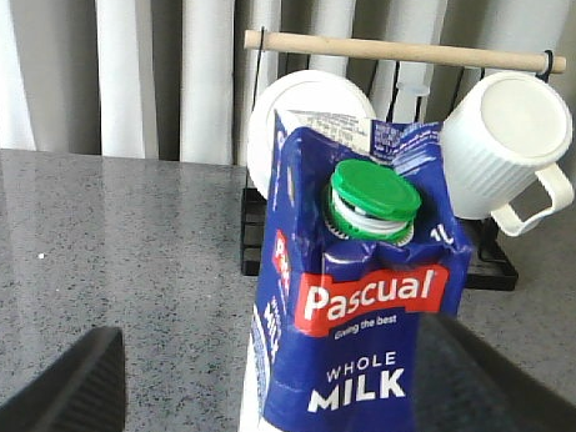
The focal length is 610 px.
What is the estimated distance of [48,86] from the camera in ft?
2.048

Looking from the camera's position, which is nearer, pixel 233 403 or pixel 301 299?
pixel 301 299

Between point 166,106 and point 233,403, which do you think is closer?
point 233,403

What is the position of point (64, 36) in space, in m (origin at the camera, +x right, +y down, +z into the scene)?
(-0.224, -0.179, 0.612)

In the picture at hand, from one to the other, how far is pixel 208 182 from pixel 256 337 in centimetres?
39.8

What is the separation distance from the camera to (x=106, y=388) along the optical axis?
0.100 metres

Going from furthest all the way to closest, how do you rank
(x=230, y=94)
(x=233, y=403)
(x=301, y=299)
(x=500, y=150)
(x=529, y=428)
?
(x=230, y=94) → (x=500, y=150) → (x=233, y=403) → (x=301, y=299) → (x=529, y=428)

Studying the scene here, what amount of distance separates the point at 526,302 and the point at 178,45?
40.9 centimetres

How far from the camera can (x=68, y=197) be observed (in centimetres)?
57.0

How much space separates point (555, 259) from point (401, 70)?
0.217 m

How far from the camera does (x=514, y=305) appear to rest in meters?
0.483

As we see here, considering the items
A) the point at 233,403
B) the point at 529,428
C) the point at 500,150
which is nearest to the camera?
the point at 529,428

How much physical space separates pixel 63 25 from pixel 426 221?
52.4 cm

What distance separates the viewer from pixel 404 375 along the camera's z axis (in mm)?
209

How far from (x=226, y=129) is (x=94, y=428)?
562 millimetres

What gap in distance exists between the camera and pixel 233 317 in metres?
0.437

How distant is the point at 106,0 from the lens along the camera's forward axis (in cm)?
57.6

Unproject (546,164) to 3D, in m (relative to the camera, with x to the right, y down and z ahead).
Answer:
(0.171, -0.034, 0.408)

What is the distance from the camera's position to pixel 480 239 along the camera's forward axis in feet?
1.790

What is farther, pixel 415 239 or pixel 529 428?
pixel 415 239

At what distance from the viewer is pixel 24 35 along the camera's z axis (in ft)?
1.927

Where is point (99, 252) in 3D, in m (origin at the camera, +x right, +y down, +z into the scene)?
(-0.152, 0.030, 0.496)

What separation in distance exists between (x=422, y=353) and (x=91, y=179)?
1.806 ft
